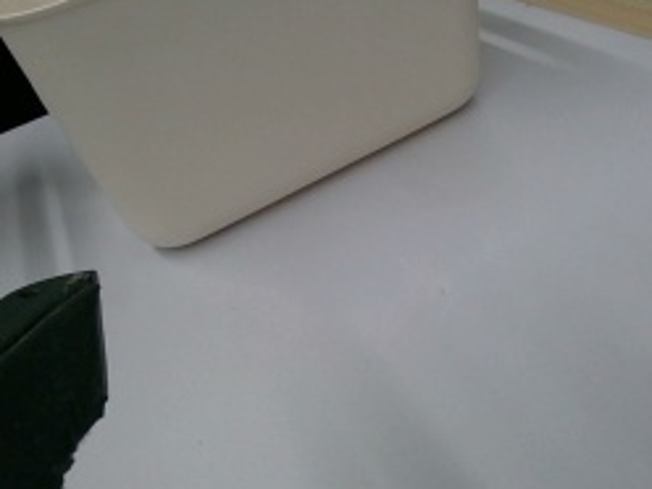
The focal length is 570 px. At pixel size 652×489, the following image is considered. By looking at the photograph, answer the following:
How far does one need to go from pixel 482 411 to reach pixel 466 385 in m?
0.01

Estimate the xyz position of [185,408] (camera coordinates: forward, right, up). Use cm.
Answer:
(25.4, -6.3, -7.3)

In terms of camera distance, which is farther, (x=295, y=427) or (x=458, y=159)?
(x=458, y=159)

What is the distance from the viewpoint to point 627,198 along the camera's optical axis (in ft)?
0.92

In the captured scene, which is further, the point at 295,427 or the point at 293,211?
the point at 293,211

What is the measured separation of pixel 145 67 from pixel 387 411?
0.602ft

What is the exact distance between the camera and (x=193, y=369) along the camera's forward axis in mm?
268

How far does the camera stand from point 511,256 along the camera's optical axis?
0.890 ft

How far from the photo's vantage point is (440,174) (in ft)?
1.07

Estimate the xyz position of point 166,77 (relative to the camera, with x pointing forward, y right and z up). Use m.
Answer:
(0.263, -0.073, 0.077)

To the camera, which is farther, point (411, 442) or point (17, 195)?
point (17, 195)

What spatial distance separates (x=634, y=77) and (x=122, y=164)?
305 millimetres

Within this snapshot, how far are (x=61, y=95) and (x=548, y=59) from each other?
30.7 cm

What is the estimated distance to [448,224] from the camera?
11.71 inches

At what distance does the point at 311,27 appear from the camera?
0.28 m

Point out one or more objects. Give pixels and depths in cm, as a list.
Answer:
- bin (269, 61): 28.1 cm

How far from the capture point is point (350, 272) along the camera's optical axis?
289 millimetres

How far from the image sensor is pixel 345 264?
294 millimetres
